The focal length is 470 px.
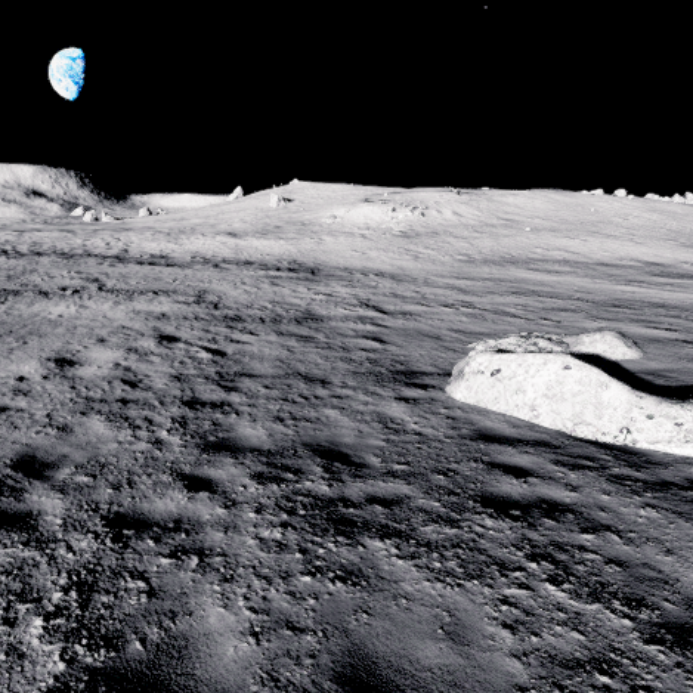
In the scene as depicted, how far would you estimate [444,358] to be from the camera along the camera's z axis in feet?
42.3

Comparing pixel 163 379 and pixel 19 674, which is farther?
pixel 163 379

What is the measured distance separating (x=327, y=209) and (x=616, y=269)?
130 ft

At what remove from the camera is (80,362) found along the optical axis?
11398 millimetres

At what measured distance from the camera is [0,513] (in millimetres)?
5064

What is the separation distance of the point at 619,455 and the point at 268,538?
17.2 feet

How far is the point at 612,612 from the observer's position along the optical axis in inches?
153

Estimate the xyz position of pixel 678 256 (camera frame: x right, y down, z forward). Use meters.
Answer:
(28.00, -7.70, 41.13)

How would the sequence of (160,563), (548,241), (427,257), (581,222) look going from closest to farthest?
(160,563)
(427,257)
(548,241)
(581,222)

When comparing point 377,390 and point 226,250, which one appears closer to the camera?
point 377,390

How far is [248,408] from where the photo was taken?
8733 mm

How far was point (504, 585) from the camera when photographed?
4.16 metres

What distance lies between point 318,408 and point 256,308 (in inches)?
435

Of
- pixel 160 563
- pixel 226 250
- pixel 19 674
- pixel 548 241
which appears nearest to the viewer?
pixel 19 674

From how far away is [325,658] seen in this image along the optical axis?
3338mm

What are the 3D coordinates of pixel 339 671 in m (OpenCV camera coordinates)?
(-0.06, 2.17, 3.24)

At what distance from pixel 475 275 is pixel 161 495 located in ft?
98.0

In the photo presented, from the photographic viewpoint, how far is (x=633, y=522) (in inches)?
205

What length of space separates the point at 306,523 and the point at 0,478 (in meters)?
4.08

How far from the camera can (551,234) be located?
164ft

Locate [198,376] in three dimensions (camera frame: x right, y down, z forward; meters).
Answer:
(-3.42, 0.67, 10.76)

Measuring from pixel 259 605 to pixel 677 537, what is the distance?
13.7 feet

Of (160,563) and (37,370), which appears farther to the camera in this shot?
(37,370)
